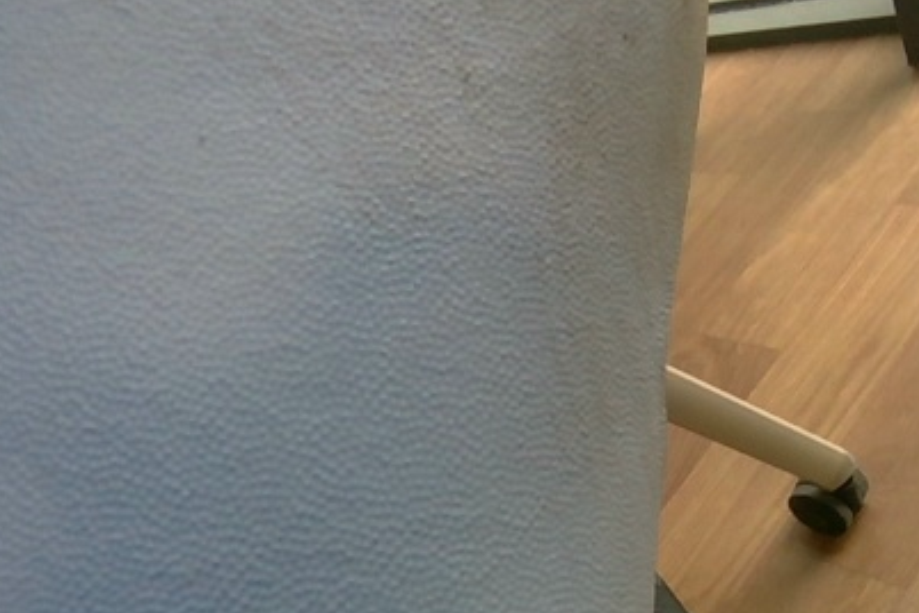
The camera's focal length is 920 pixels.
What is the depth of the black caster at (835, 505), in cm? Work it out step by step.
True span ≈ 5.3 cm
Opposite edges: (793, 514), (863, 500)
Span in pixels = sqrt((863 - 793)^2 + (514 - 500)^2) = 71 px
Distance from the camera = focal length * true span / span in pixels = 920 * 5.3 / 71 = 68.7 cm
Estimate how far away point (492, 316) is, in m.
0.061
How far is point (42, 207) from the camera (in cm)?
5.8
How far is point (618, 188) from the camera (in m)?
0.065
